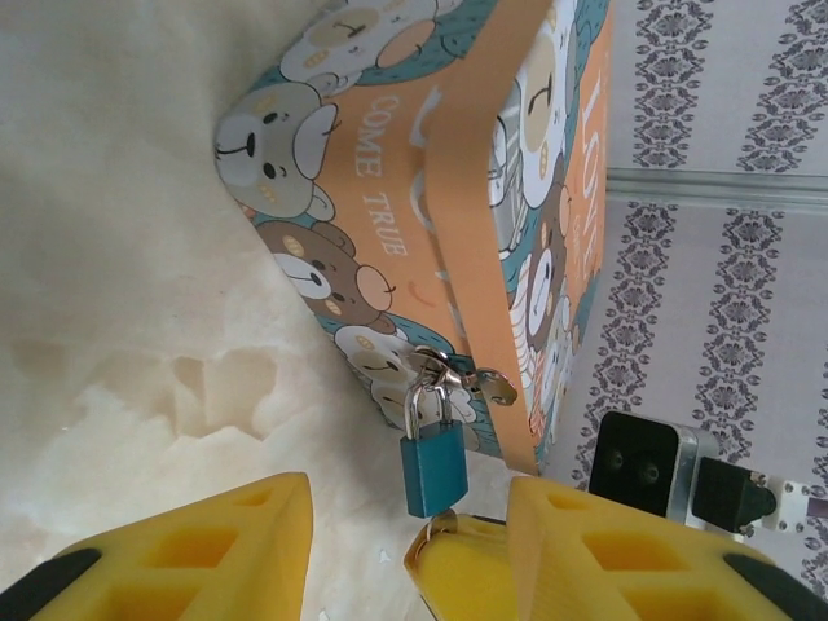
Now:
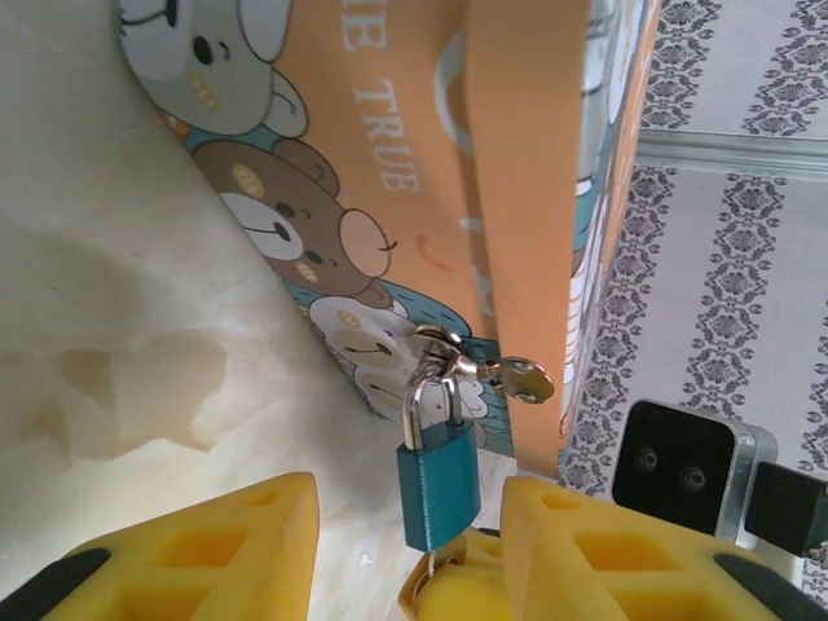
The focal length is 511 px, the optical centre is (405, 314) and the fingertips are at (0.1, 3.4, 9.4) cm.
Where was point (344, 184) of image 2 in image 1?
[359, 249]
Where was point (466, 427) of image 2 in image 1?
[455, 425]
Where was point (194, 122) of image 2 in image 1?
[260, 209]
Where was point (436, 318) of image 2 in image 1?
[428, 341]
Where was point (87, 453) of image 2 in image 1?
[186, 431]
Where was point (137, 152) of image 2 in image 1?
[223, 225]
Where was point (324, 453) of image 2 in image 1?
[348, 452]
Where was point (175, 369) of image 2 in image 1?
[242, 375]
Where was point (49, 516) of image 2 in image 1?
[160, 476]
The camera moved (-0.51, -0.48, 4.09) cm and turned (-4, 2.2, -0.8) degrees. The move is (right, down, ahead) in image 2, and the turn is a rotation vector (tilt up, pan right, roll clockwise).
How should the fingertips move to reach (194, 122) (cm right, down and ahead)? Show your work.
Same point in image 1: (260, 209)
Lens distortion: small
Without the rotation = (260, 209) rotated by (4, -2.2, 0.8) degrees = (238, 167)
Disparity in y = 167 − 122 = 45 px
Pixels from centre = 167 − 314 = -147 px
Depth = (focal length × move down − pixels from centre × move ahead) ÷ disparity = (511 × (-0.48) − (-147) × 4.09) ÷ 45 = (-245.28 − (-601.23)) ÷ 45 = 355.95 ÷ 45 = 7.9 cm
Right of the camera = (x − centre x) × depth ÷ focal length = (194 − 405) × 7.9 ÷ 511 = -3.3 cm
Down from the camera = (y − centre y) × depth ÷ focal length = (122 − 314) × 7.9 ÷ 511 = -3.0 cm
Offset = (right, down, depth) − fingertips = (-3.3, -3.0, 7.9) − (0.1, 3.4, 9.4) = (-3.4, -6.4, -1.5) cm
Is that point where the fingertips would close? no
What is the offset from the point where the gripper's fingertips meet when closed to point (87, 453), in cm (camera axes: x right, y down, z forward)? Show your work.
Same point in image 1: (186, 431)
Lens distortion: small
Without the rotation = (186, 431) rotated by (4, -2.2, 0.8) degrees = (164, 392)
Disparity in x = 164 − 87 = 77 px
Pixels from centre = 164 − 405 = -241 px
Depth = (focal length × move right − pixels from centre × move ahead) ÷ disparity = (511 × (-0.51) − (-241) × 4.09) ÷ 77 = (-260.61 − (-985.69)) ÷ 77 = 725.08 ÷ 77 = 9.4 cm
Right of the camera = (x − centre x) × depth ÷ focal length = (87 − 405) × 9.4 ÷ 511 = -5.8 cm
Down from the camera = (y − centre y) × depth ÷ focal length = (453 − 314) × 9.4 ÷ 511 = 2.6 cm
Offset = (right, down, depth) − fingertips = (-5.8, 2.6, 9.4) − (0.1, 3.4, 9.4) = (-5.9, -0.8, 0.0) cm
Is that point where the fingertips would close? no
